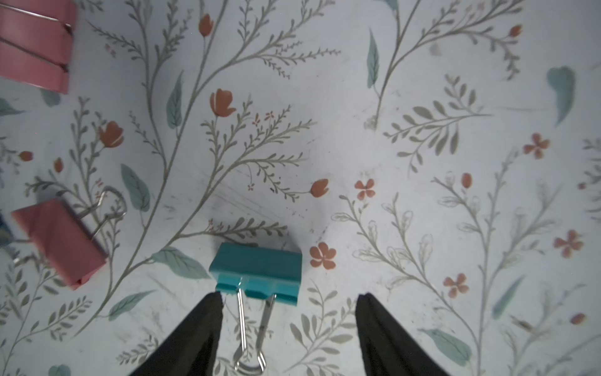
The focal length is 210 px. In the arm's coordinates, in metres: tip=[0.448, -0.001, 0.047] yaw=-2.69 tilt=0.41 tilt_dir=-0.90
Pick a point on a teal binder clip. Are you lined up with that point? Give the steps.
Teal binder clip: at (257, 270)
Going straight down, the gripper lands at: (296, 281)
Error right in the image ~ -0.022 m
Error up in the image ~ 0.005 m
Image right, in the arm's axes = (cos(yaw), sin(yaw)) = (cos(-2.69), sin(-2.69)) = (-0.900, -0.436)
Image up, in the arm's axes = (-sin(yaw), cos(yaw)) = (0.436, -0.900)
Move = error right * image right + error up * image up = -0.022 * (-0.900, -0.436) + 0.005 * (0.436, -0.900) = (0.022, 0.005) m
Goal = tip + move = (0.448, -0.001) + (0.022, 0.005) = (0.470, 0.004) m
Distance to move = sqrt(0.022**2 + 0.005**2) = 0.023 m
Lined up (within 0.02 m)? 0.023 >= 0.02, so no
